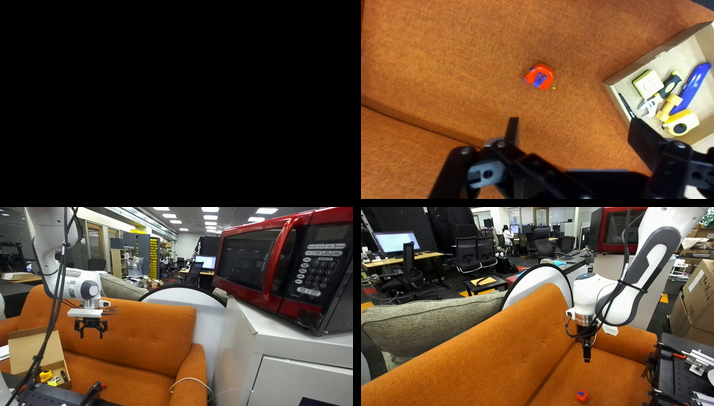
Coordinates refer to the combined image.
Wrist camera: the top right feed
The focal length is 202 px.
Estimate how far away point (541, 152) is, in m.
0.540
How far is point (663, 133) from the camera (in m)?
0.537
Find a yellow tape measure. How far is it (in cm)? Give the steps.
Pixel: (685, 119)
Opposite edges: (675, 113), (687, 132)
Size in the image = sqrt((687 - 675)^2 + (132 - 113)^2) = 22 px
Actual size ≈ 5.4 cm
Distance = focal length * actual size / size in the image = 202 * 5.4 / 22 = 49.6 cm
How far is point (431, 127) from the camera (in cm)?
53.2
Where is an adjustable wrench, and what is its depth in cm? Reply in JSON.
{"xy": [660, 95], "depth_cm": 49.6}
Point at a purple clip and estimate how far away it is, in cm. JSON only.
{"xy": [539, 79], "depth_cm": 46.3}
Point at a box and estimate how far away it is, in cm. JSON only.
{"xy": [650, 57], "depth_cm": 45.3}
